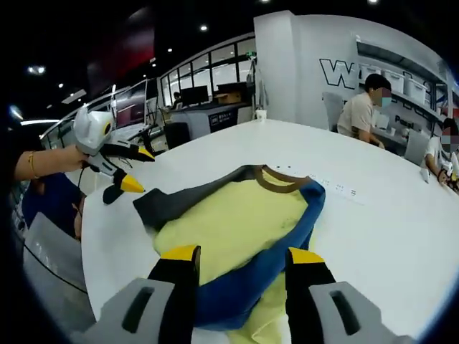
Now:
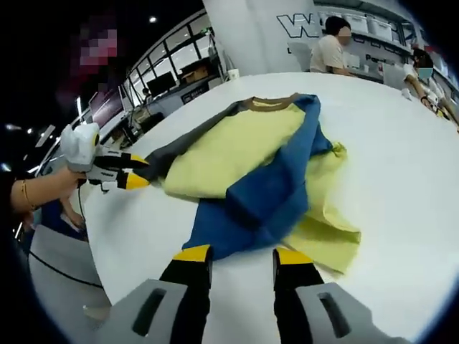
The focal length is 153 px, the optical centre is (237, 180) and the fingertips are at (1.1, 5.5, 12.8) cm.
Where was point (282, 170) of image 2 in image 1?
[244, 285]
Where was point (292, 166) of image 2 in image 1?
[256, 282]
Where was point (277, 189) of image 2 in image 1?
[234, 303]
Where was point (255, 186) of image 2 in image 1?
[217, 295]
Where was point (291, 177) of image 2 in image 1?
[249, 294]
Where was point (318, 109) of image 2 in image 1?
[320, 209]
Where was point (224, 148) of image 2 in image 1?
[214, 228]
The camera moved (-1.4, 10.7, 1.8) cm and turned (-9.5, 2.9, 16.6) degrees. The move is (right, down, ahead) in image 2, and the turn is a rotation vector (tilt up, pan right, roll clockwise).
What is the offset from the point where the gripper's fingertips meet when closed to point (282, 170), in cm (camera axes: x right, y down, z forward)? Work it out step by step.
In image 1: (244, 285)
Lens distortion: too large to triangulate
Depth ≈ 15.2 cm
Right of the camera = (x - centre x) * depth / focal length = (282 - 237) * 15.2 / 153 = 4.5 cm
Down from the camera = (y - centre y) * depth / focal length = (170 - 180) * 15.2 / 153 = -1.0 cm
Offset = (right, down, depth) - fingertips = (4.5, -1.0, 15.2) - (1.1, 5.5, 12.8) = (3.4, -6.5, 2.4) cm
Is that point where the fingertips would close? no
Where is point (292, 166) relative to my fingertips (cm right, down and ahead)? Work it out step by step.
In image 1: (256, 282)
Lens distortion: too large to triangulate
Depth ≈ 14.6 cm
Right of the camera ≈ 5.6 cm
Down from the camera ≈ -1.4 cm
Offset = (right, down, depth) - fingertips = (5.6, -1.4, 14.6) - (1.1, 5.5, 12.8) = (4.5, -6.9, 1.8) cm
Is that point where the fingertips would close? no
